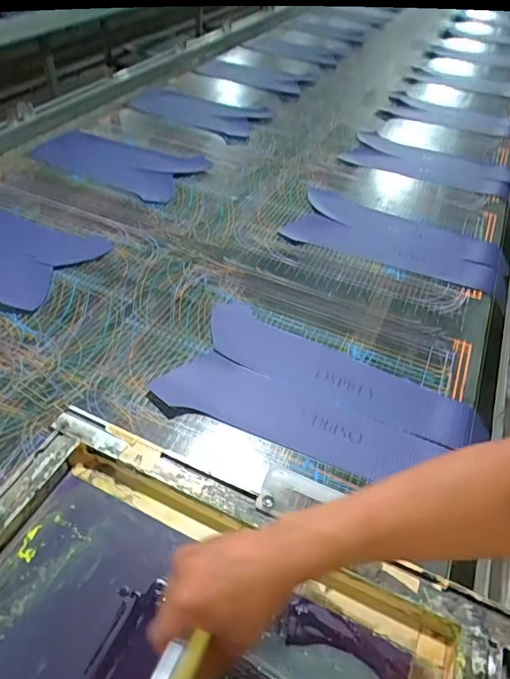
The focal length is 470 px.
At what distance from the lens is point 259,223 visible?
3.160 feet

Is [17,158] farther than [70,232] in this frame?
Yes

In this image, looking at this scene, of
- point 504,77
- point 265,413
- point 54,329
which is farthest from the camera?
point 504,77

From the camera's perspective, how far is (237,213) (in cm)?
99.3

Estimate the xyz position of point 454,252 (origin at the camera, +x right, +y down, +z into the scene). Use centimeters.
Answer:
(38.7, -16.9, 92.0)

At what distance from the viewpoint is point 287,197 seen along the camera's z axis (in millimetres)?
1046

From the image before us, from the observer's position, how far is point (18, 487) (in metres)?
0.528

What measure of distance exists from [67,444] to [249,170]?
0.775 metres

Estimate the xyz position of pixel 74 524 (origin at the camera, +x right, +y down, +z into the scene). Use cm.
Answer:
(-20.1, 20.6, 52.6)

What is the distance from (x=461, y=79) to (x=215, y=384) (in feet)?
4.474

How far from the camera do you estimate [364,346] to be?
740 mm

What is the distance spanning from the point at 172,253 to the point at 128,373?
0.976ft

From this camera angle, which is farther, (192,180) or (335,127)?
(335,127)

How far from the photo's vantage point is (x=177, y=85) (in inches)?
61.27

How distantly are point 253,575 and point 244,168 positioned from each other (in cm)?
95.4

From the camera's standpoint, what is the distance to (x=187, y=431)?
621 mm

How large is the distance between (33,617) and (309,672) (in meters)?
0.269

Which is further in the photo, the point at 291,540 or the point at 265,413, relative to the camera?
the point at 265,413

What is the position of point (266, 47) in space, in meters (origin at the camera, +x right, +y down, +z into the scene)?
(0.037, -0.975, 1.578)

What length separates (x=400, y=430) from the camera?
25.30 inches

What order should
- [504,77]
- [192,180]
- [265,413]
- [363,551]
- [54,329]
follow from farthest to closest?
[504,77]
[192,180]
[54,329]
[265,413]
[363,551]

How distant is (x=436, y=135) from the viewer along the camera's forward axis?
4.100 feet

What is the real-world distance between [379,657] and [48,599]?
1.080 feet
